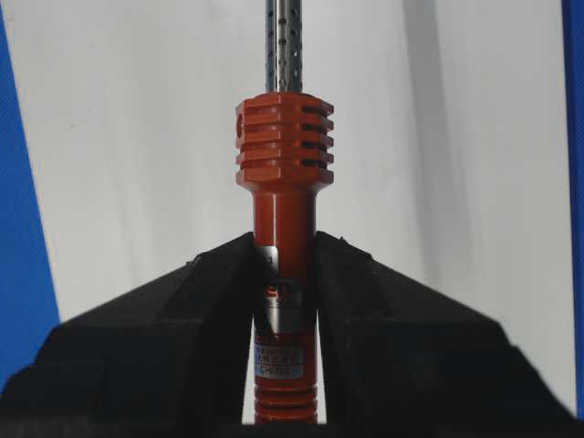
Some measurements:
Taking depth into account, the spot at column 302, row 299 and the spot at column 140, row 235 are 125mm apart.
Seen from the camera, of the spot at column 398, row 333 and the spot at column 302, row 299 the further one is the spot at column 302, row 299.
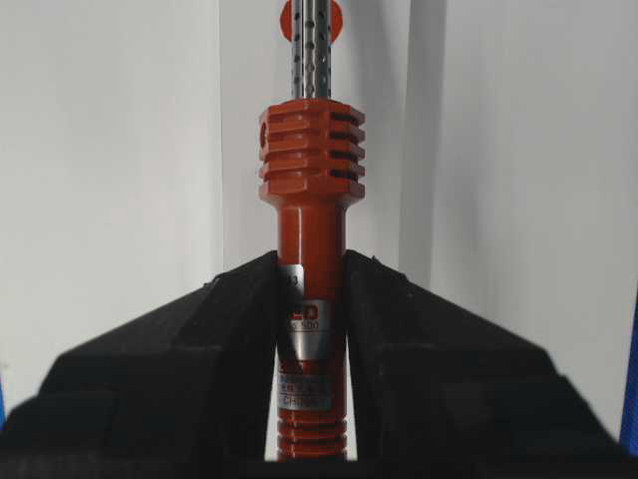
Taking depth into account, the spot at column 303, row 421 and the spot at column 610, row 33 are 154mm apart.
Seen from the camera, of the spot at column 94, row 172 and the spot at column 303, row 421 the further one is the spot at column 94, row 172.
